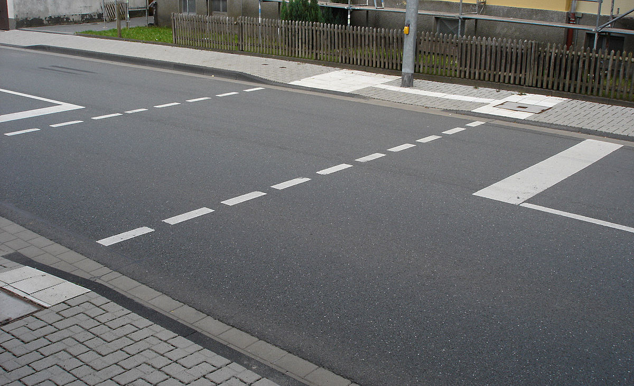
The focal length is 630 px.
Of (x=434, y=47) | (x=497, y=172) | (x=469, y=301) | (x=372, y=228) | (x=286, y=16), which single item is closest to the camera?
(x=469, y=301)

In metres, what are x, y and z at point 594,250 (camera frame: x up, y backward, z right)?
(-0.60, -6.57, 2.89)

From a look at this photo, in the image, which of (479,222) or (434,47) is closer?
(479,222)

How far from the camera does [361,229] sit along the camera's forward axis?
697cm

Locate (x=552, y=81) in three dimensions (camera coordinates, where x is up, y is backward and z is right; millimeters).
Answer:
(2584, -14594, 5455)

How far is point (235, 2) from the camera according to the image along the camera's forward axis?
2566 cm

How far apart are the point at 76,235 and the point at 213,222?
1.47 meters

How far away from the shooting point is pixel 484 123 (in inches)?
480

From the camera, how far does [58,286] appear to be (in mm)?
5586

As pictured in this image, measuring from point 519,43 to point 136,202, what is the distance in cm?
1069

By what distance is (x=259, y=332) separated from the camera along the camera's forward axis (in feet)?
16.6

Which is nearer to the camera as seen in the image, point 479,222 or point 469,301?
point 469,301

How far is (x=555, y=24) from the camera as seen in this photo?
1739 centimetres

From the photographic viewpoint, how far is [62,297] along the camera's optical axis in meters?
5.41

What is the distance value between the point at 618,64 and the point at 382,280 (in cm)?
1157

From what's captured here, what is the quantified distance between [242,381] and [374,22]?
19936 mm

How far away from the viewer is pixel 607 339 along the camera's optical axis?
4992 mm

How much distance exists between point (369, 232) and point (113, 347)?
313cm

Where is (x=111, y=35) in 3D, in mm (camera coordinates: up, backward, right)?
(6009, -24031, -7834)

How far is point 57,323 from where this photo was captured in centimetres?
498

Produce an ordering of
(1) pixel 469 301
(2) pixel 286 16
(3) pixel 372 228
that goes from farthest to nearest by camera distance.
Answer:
(2) pixel 286 16 → (3) pixel 372 228 → (1) pixel 469 301

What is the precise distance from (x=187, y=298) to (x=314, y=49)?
14.1 metres

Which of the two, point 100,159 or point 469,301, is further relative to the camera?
point 100,159
